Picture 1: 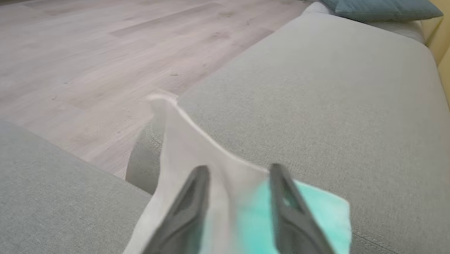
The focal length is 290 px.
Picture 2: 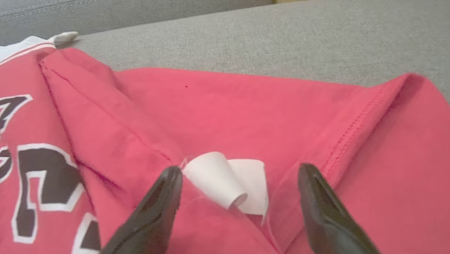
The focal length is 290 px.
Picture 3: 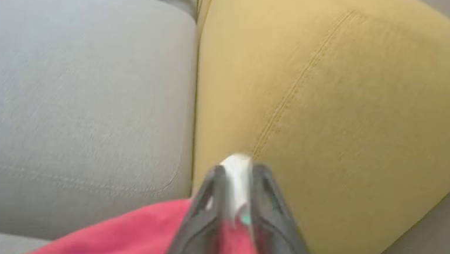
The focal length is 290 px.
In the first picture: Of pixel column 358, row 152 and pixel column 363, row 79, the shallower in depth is pixel column 358, row 152.
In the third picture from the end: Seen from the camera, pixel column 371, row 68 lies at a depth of 76.2 centimeters.
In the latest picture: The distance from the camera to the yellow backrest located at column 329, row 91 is 28.4 centimeters.
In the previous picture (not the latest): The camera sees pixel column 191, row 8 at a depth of 41.0 centimeters.
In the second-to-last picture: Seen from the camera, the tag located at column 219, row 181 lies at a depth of 11.1 centimeters.
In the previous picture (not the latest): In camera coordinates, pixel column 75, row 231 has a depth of 10.2 centimeters.
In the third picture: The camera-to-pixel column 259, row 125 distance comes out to 32.3 centimeters.
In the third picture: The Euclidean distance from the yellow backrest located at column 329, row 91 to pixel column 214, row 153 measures 19.3 centimeters.
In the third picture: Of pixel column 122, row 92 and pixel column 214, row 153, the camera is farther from pixel column 122, row 92.
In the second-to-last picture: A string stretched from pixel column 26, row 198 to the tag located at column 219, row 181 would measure 8.1 centimeters.
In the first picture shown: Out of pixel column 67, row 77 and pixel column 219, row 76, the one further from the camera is pixel column 67, row 77.
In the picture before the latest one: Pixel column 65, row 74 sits 16.2 centimeters from the camera.
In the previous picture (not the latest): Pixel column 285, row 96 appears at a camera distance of 16.8 centimeters.
